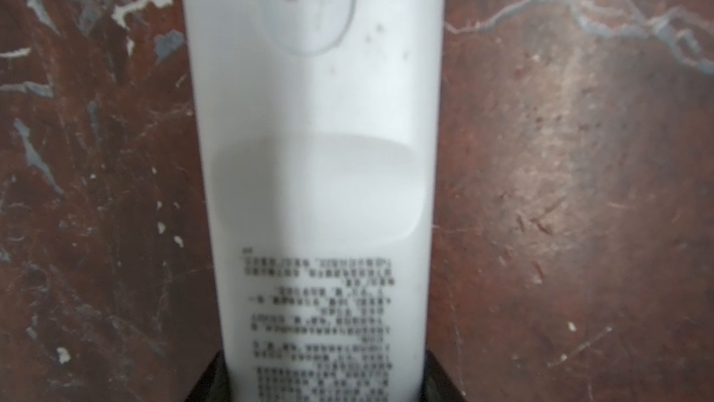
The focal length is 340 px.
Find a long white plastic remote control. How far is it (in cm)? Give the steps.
Position in the image: (318, 67)
Endpoints: (204, 174), (433, 174)
Size in pixels = 433 - 204 = 229 px
Physical size ~ 4.5 cm
Distance = focal length * physical size / size in pixels = 340 * 4.5 / 229 = 6.7 cm
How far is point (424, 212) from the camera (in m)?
0.067
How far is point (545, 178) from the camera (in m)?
0.079
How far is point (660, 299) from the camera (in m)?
0.082
